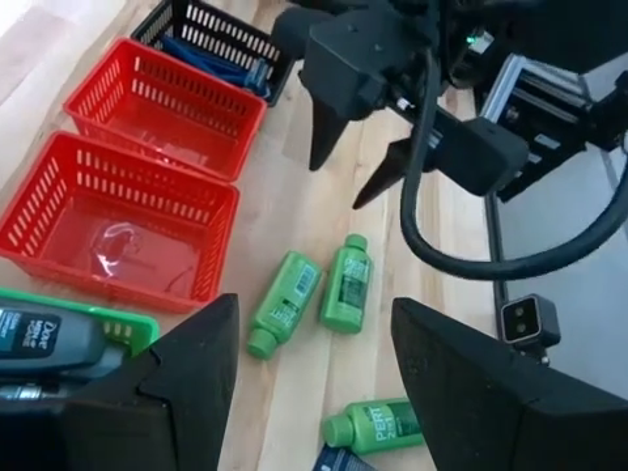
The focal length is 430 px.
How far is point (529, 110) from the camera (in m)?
0.694
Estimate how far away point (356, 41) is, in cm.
21.9
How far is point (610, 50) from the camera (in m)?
0.179
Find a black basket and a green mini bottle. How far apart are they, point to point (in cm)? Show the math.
Black basket: at (198, 24), depth ≈ 48.4 cm
Green mini bottle: at (343, 308), depth ≈ 37.1 cm
Offset across the image ≈ 34.2 cm
Depth offset = 48.4 − 37.1 = 11.3 cm
Total distance = √(offset across the image² + depth offset²) = √(34.2² + 11.3²) = 36.0 cm
